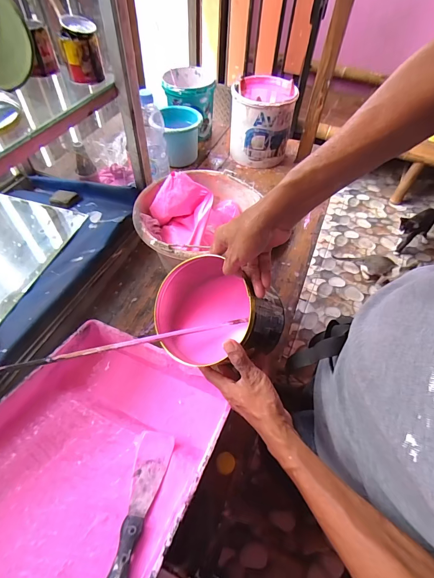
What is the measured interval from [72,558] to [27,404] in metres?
0.207

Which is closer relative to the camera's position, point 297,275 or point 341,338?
point 341,338

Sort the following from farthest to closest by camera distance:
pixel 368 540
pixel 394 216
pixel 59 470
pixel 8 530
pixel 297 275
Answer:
pixel 394 216 → pixel 297 275 → pixel 59 470 → pixel 8 530 → pixel 368 540

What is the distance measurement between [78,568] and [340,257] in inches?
68.08

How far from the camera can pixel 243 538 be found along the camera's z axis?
1000 millimetres

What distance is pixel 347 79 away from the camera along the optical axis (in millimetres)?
2318

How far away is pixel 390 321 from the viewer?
317mm

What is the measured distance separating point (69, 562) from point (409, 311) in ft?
1.435

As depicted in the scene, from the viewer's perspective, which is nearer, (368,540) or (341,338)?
(368,540)

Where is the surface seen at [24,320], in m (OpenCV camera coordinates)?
(-0.343, 0.057, 0.553)

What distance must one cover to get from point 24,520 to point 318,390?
0.397 meters

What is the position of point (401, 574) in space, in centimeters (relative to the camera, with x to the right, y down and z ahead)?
(14.0, 21.7, 23.5)

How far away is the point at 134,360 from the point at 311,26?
6.275 feet

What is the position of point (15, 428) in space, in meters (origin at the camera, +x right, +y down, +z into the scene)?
(-0.276, 0.191, 0.426)

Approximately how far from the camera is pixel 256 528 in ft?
3.325

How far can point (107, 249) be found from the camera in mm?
647

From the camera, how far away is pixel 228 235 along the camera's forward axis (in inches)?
13.98

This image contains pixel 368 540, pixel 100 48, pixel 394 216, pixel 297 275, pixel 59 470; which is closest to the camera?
pixel 368 540

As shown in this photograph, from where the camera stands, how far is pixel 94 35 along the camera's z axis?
0.491m

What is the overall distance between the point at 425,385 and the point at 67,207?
0.794 metres

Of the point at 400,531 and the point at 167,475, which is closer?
the point at 400,531

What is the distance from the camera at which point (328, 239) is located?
1.860m

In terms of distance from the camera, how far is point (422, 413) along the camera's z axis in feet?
0.807
